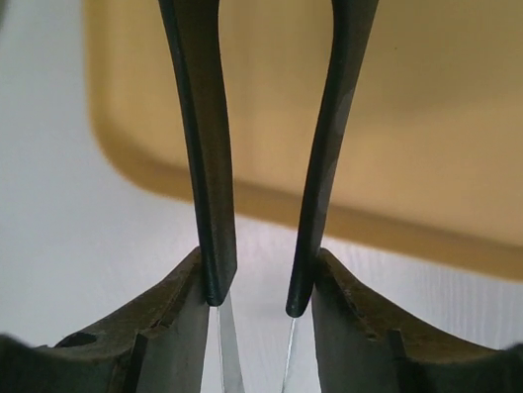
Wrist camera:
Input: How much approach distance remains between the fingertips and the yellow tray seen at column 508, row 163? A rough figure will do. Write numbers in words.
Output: Four centimetres.
